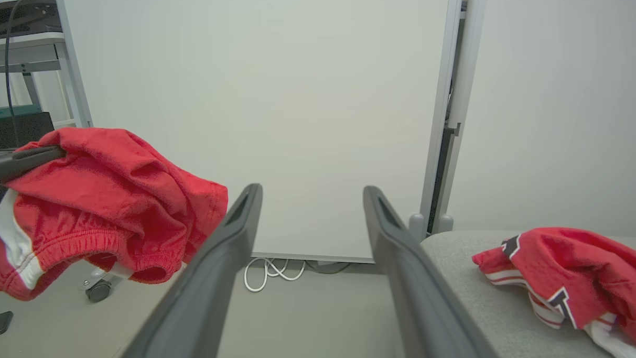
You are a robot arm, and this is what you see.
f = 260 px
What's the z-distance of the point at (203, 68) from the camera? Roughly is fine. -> 65 cm
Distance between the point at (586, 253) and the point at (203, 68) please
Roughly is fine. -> 78 cm
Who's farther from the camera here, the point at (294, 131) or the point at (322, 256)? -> the point at (322, 256)
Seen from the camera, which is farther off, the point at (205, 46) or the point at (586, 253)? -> the point at (205, 46)
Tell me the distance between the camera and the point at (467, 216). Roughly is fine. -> 74 cm
